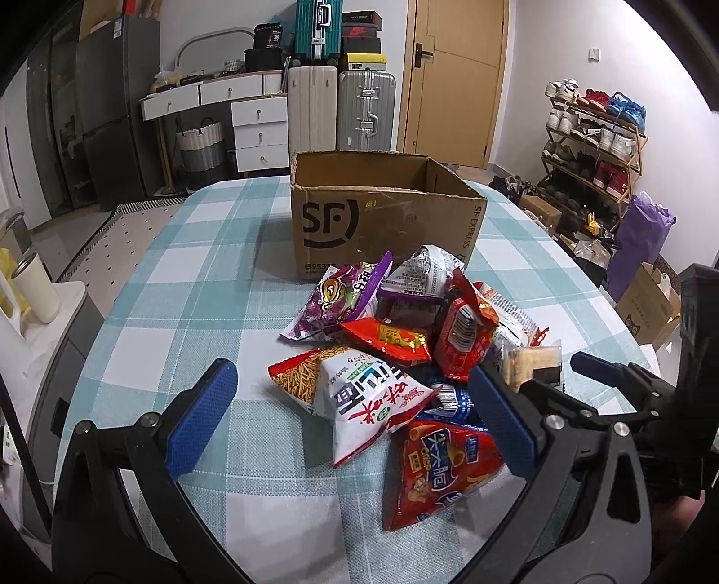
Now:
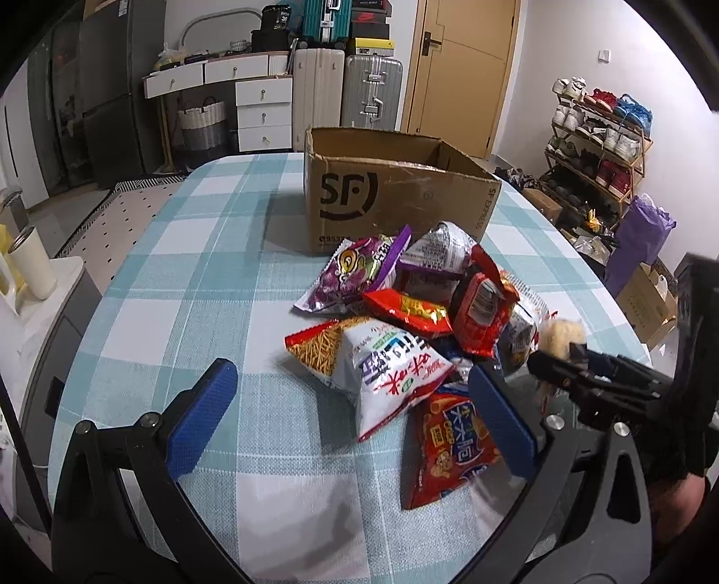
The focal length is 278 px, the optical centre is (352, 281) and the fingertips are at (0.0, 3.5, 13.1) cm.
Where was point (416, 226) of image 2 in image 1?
[401, 249]
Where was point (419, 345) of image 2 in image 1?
[394, 375]
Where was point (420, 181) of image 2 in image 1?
[402, 204]
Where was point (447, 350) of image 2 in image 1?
[429, 376]
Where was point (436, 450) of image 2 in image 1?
[414, 475]
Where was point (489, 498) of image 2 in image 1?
[471, 518]
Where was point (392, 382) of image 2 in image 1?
[366, 412]
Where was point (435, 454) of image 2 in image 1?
[412, 479]
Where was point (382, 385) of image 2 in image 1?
[356, 415]
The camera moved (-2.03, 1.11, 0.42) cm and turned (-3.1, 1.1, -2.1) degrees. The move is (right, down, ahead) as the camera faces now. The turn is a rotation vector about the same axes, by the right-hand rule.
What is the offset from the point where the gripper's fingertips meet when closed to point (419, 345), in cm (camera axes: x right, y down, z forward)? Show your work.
In image 1: (394, 375)
Lens distortion: small
Corrected for the turn = (394, 375) rotated by (3.1, -1.1, 2.1) degrees = (385, 360)
Shift in x = 385 − 419 = -34 px
Pixels from centre = 385 − 352 = 33 px
Depth = (focal length × move right − pixels from centre × move ahead) ÷ shift = (278 × (-2.03) − 33 × 0.42) ÷ (-34) = (-564.34 − 13.86) ÷ (-34) = -578.2 ÷ (-34) = 17.0 cm
Right of the camera ≈ 4.2 cm
Down from the camera ≈ 4.1 cm
Offset = (right, down, depth) − fingertips = (4.2, 4.1, 17.0) − (0.0, 3.5, 13.1) = (4.2, 0.6, 3.9) cm
Between the fingers? no
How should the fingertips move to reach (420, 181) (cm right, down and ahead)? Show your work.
In image 1: (402, 204)
Lens distortion: too large to triangulate
Depth by eye ≈ 25.2 cm
Right of the camera ≈ 6.6 cm
Down from the camera ≈ -9.8 cm
Offset = (right, down, depth) − fingertips = (6.6, -9.8, 25.2) − (0.0, 3.5, 13.1) = (6.6, -13.3, 12.1) cm
Between the fingers? no
